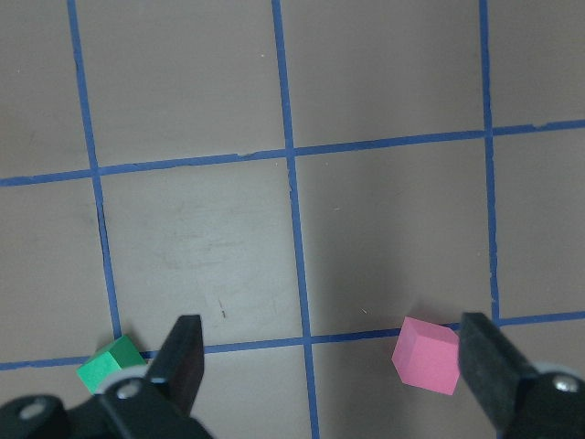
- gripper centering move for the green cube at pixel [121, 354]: left: 0.232 m, then down: 0.193 m
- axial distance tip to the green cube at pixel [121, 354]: 0.311 m
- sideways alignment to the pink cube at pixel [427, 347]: right: 0.122 m
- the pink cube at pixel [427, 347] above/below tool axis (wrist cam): down: 0.164 m
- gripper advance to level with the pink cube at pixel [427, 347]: 0.284 m
